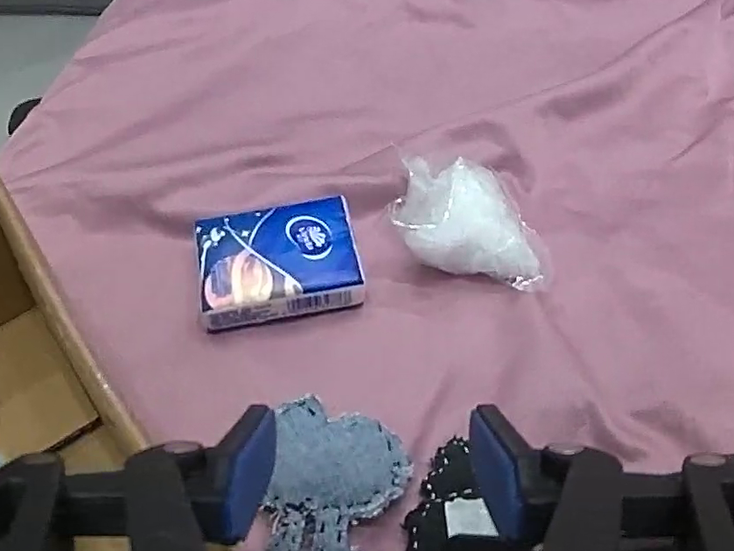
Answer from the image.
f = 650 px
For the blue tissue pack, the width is 7.1 cm.
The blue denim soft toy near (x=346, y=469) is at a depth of 23.5 cm.
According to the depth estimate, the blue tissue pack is 28.7 cm from the camera.
